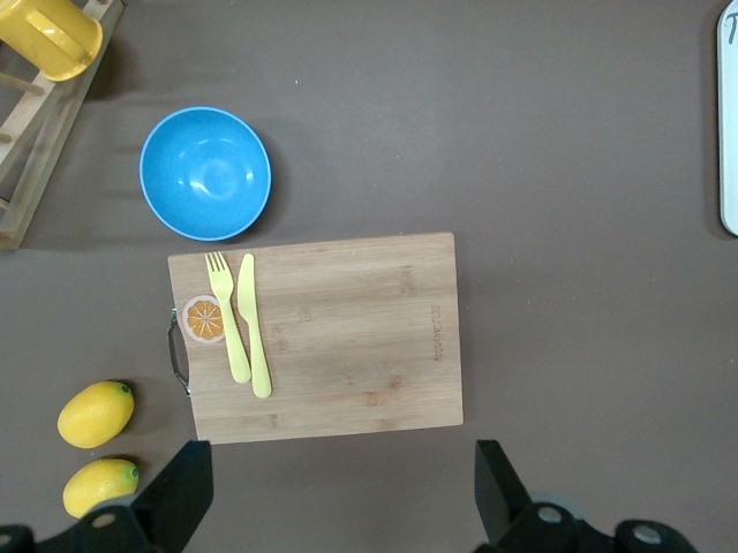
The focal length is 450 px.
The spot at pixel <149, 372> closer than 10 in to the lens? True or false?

false

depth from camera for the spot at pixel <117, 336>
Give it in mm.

about 540 mm

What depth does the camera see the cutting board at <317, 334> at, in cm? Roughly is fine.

about 53 cm

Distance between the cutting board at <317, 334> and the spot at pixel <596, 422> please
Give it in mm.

about 371 mm

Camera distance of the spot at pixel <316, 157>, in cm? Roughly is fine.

about 51 cm

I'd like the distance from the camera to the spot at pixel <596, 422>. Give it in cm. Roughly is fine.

about 56 cm

